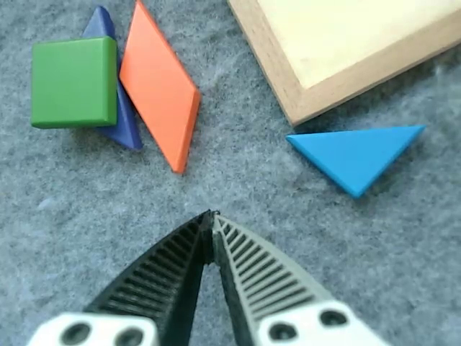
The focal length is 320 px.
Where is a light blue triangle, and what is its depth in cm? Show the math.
Position in the image: (356, 151)
Edges: (355, 130), (360, 196)
Span in the image = √((360 - 355)² + (196 - 130)²) = 66 px
Actual span ≈ 2.3 cm
Depth = focal length × actual span / span in the image = 320 × 2.3 / 66 = 11.2 cm
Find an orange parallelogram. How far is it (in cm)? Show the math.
Position in the image: (159, 86)
Edges: (131, 103), (185, 71)
Span in the image = √((185 - 131)² + (103 - 71)²) = 63 px
Actual span ≈ 2.5 cm
Depth = focal length × actual span / span in the image = 320 × 2.5 / 63 = 12.7 cm
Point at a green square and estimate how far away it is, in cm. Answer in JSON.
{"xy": [73, 81], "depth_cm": 12.8}
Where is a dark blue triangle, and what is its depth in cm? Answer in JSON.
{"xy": [123, 116], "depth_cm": 13.2}
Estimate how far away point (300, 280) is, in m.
0.084
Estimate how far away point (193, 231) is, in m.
0.114
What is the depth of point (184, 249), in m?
0.104
